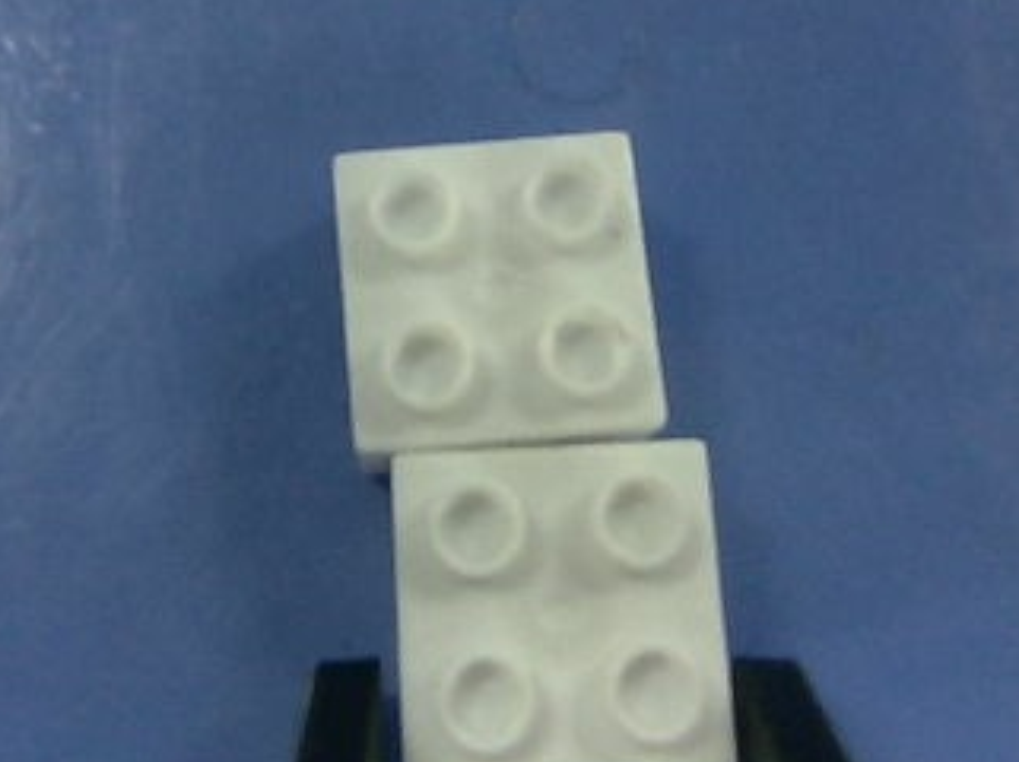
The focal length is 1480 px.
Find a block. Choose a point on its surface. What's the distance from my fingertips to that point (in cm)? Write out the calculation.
Where the fingertips would meet: at (556, 751), depth ≈ 16.0 cm
Block: at (563, 655), depth ≈ 14.2 cm
Ahead = object depth - fingertip depth = 14.2 - 16.0 = -1.8 cm
Right of the fingertips ≈ -0.1 cm
Down from the fingertips ≈ -1.6 cm
Total distance = √(ahead² + right² + down²) = √((-1.8)² + (-0.1)² + (-1.6)²) = 2.4 cm
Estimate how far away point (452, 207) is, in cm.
15.4
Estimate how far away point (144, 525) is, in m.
0.165
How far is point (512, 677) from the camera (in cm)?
14.1
